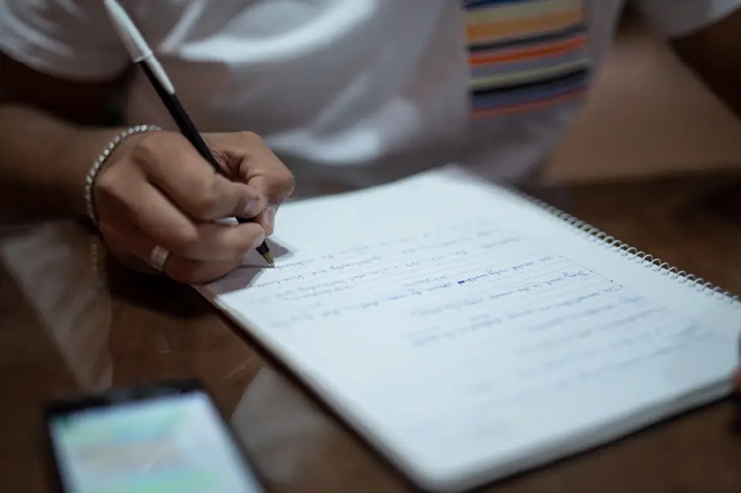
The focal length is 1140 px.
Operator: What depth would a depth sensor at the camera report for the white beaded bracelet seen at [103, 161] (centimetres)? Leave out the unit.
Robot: 66.2
